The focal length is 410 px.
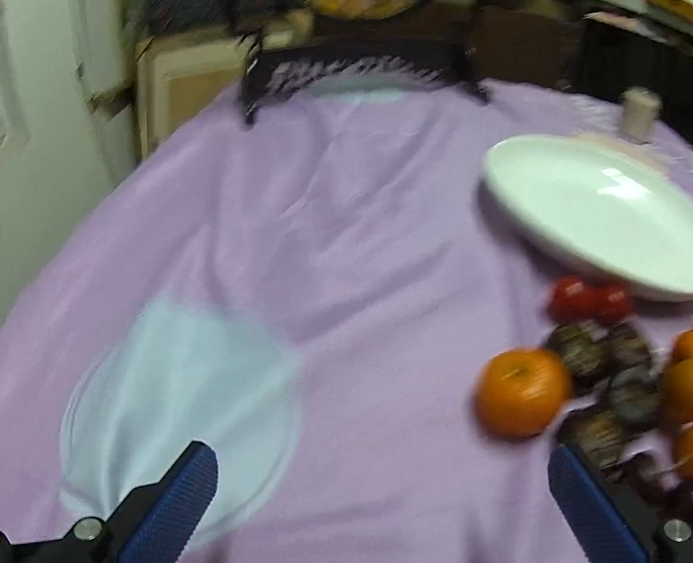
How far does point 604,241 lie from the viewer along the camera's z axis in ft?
0.983

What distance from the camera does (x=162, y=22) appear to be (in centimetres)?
123.9

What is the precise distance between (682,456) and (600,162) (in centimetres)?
35.6

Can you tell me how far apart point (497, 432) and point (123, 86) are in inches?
63.86

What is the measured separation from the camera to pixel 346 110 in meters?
0.559

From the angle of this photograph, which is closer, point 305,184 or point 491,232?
point 491,232

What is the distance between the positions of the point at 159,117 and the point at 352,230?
1377 millimetres

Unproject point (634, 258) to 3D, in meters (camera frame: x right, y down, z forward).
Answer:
(0.241, -0.027, 0.285)

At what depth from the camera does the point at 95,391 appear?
19.9 centimetres

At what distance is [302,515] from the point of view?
155mm

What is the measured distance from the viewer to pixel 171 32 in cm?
126.9

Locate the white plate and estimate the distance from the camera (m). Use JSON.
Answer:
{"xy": [607, 216], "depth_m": 0.332}

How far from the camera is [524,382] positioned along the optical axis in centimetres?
17.4

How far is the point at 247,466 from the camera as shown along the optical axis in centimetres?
17.3

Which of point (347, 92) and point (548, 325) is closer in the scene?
point (548, 325)

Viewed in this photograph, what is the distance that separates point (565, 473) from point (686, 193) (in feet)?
1.722

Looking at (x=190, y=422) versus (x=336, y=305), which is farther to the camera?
(x=336, y=305)

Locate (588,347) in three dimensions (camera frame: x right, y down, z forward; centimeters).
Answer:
(13.4, 3.4, 19.8)
